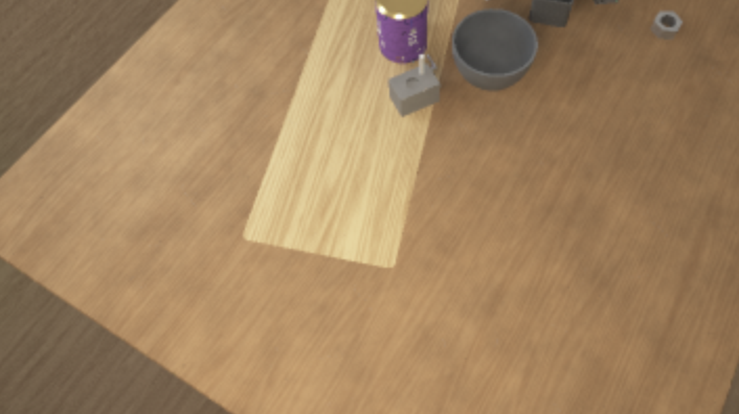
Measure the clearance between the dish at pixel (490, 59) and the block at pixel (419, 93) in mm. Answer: 40
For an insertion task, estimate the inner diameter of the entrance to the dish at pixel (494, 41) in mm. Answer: 117
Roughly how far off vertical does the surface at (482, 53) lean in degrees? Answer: 90
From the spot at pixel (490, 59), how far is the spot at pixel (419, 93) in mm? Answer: 146
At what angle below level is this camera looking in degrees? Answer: 65
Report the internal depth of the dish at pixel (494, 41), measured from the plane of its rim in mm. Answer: 49
